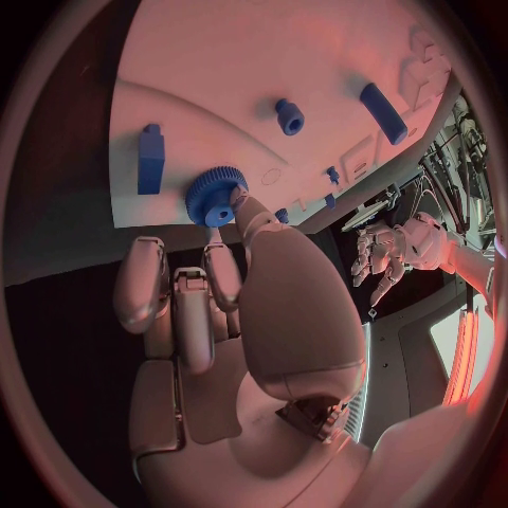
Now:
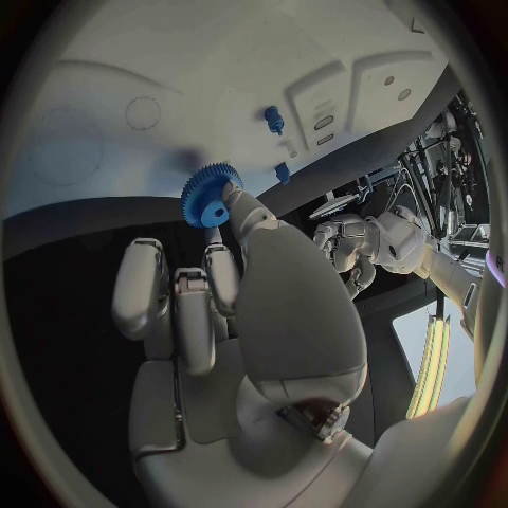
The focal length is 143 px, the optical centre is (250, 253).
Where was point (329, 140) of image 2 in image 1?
[363, 174]
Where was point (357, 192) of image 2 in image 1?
[386, 198]
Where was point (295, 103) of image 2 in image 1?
[345, 164]
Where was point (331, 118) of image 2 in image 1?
[365, 163]
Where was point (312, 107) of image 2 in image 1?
[354, 162]
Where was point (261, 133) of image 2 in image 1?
[322, 181]
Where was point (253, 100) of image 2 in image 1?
[323, 166]
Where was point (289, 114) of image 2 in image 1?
[340, 167]
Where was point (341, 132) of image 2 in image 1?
[370, 167]
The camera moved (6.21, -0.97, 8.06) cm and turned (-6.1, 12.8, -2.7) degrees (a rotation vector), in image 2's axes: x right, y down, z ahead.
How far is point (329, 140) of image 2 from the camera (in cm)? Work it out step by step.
Same point in image 1: (363, 174)
Lens distortion: too large to triangulate
Estimated depth: about 15.9 cm
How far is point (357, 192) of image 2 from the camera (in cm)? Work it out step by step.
Same point in image 1: (386, 198)
Lens distortion: too large to triangulate
Estimated depth: about 118.6 cm
